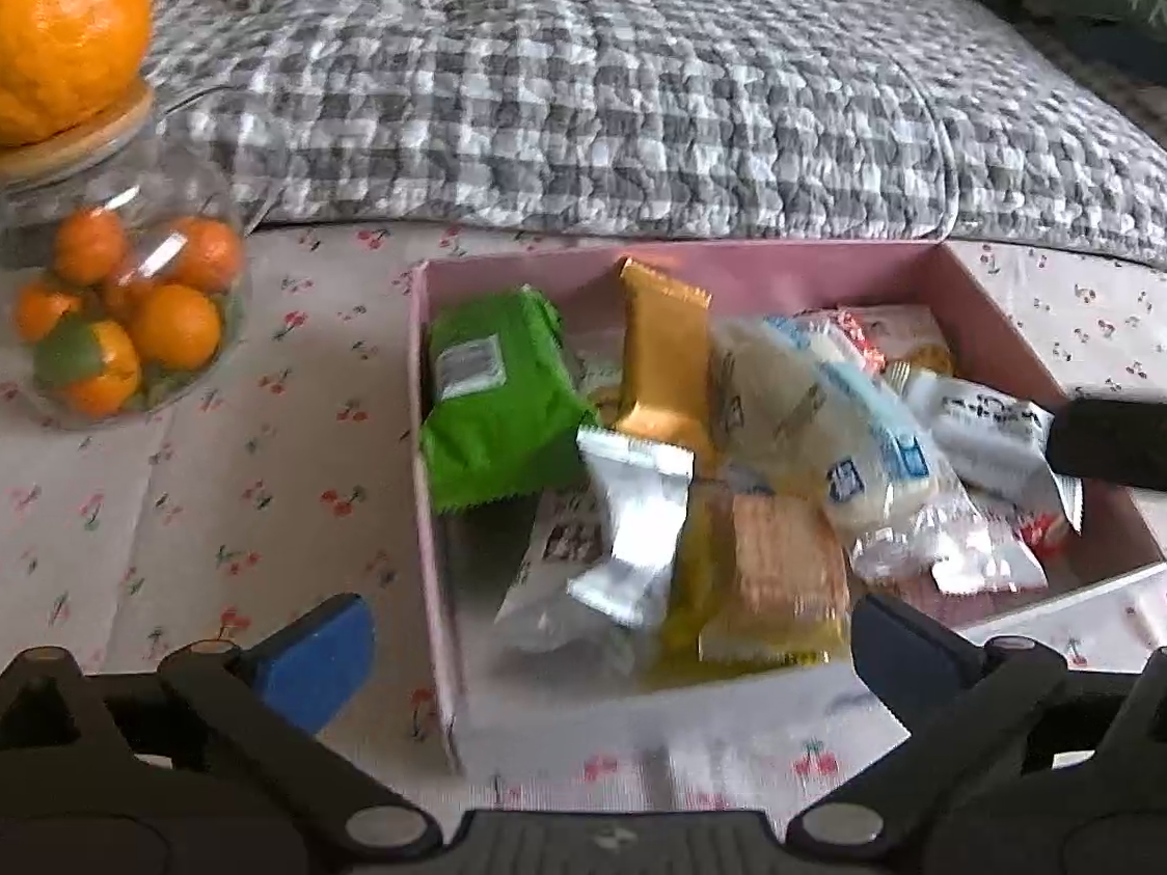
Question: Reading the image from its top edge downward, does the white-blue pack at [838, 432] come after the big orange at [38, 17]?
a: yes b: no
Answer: a: yes

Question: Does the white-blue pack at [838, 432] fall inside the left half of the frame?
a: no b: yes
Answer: a: no

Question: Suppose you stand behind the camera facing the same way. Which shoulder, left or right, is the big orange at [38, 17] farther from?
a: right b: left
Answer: a: right

